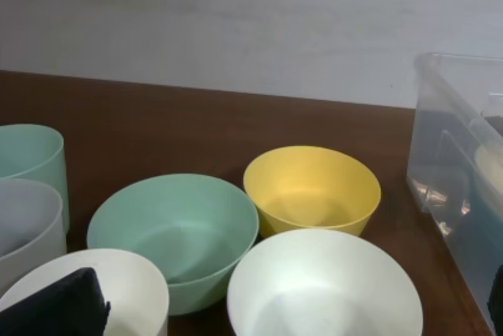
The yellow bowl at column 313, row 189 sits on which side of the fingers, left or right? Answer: right
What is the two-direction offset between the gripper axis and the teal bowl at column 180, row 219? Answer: left: 10.5 cm and down: 13.9 cm
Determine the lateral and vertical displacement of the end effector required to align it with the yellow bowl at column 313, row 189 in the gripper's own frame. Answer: right: 1.2 cm and down: 14.8 cm
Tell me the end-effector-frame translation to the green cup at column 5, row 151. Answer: left: 22.8 cm, down: 6.8 cm and forward: 20.3 cm
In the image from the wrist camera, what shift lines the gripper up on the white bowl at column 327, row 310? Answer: right: 1.8 cm and down: 16.0 cm
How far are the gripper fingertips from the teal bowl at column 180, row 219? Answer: 27.5 cm
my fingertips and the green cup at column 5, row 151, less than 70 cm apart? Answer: yes
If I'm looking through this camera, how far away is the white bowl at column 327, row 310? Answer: 28.7 cm
